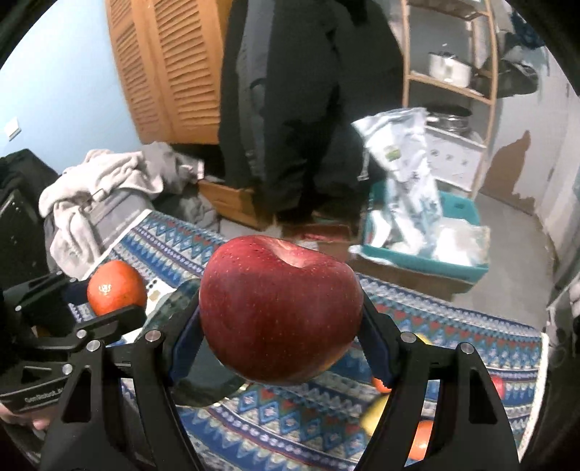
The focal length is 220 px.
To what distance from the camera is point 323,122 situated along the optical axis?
476 mm

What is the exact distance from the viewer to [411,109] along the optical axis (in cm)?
40.4

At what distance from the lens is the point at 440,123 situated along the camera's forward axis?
52.7 centimetres

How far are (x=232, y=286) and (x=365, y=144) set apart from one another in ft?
1.47

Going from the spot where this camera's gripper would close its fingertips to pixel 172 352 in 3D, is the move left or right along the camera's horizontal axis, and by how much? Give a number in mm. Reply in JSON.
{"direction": "left", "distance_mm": 39}

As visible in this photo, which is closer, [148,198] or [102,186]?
[102,186]

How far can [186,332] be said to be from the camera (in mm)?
76

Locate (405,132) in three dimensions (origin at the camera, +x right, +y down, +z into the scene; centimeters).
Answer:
(30.0, -24.6, 43.8)

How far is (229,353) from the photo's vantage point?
7.1 cm

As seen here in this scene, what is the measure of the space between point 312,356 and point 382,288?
1.099 feet

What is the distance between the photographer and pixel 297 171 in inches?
22.42

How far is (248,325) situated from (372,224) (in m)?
0.56

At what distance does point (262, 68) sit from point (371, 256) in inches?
20.10

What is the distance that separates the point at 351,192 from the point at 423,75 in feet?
1.48

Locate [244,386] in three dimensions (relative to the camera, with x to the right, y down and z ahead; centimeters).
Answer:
(-5.4, 22.6, 27.5)

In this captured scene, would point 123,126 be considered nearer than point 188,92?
No

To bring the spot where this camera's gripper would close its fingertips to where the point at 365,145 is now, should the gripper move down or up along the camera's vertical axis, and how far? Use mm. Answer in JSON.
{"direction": "up", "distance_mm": 224}

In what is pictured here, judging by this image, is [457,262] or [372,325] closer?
[372,325]

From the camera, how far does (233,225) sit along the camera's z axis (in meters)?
1.07

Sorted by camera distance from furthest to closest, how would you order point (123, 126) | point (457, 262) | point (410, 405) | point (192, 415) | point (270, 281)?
point (123, 126), point (457, 262), point (192, 415), point (270, 281), point (410, 405)

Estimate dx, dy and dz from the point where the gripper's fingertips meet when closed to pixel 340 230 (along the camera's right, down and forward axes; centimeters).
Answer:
(21.6, -5.2, 66.8)

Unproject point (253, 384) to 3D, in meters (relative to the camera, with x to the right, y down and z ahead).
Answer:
(-0.040, 0.222, 0.274)

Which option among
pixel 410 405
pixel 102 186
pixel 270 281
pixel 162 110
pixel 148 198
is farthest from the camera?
pixel 162 110

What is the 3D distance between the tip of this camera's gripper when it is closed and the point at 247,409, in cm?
24.4

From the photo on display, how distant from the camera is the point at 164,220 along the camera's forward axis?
22.08 inches

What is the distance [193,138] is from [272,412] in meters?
0.92

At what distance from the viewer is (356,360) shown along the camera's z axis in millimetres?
295
